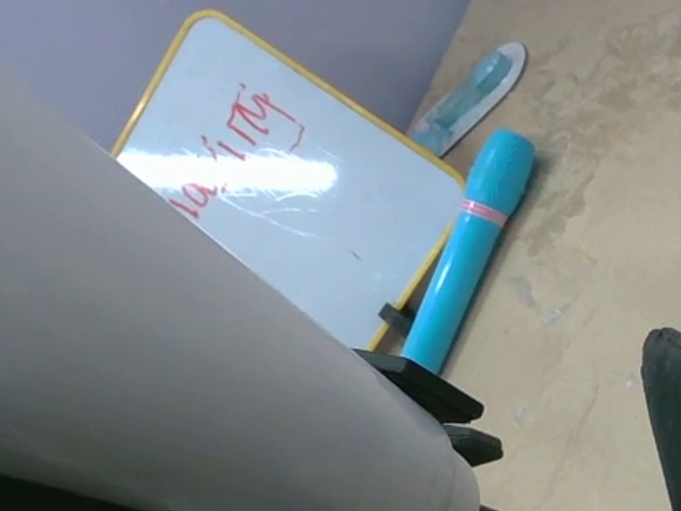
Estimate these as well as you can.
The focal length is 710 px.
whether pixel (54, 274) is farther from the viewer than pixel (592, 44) No.
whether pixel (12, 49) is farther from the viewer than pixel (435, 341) Yes.
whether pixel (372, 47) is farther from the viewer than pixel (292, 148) Yes.
